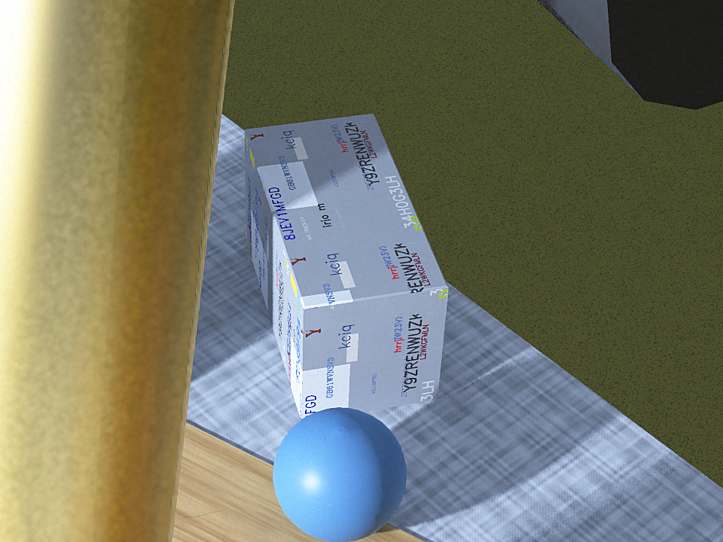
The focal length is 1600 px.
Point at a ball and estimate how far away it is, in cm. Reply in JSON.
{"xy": [340, 474], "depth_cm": 65.2}
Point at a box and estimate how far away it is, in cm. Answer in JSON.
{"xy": [343, 266], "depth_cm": 71.2}
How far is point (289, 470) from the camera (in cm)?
66.1
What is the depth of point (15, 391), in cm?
36.9
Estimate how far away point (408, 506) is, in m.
0.71
